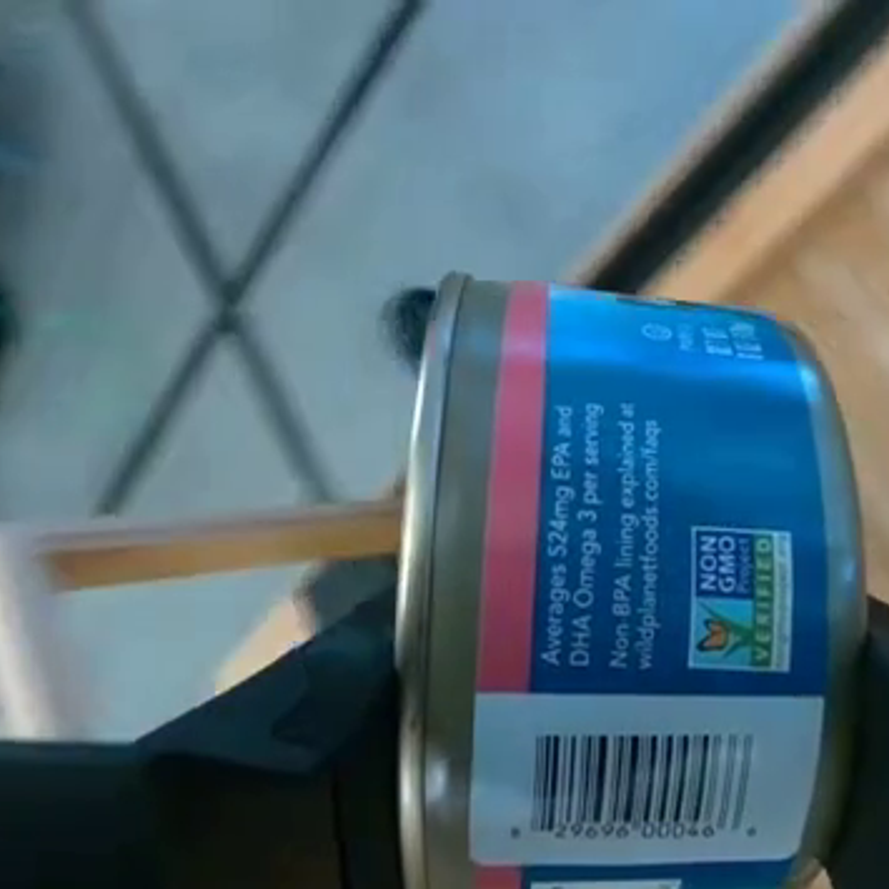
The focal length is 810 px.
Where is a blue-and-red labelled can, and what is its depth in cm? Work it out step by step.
Pixel: (634, 602)
Edges: (401, 588), (862, 588)
Span in the image = 862 − 401 = 461 px
Actual span ≈ 4.6 cm
Distance from the camera = focal length × actual span ÷ span in the image = 810 × 4.6 ÷ 461 = 8.1 cm
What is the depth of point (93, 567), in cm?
19.2
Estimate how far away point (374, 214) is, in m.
1.575
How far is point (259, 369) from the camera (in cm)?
181.1
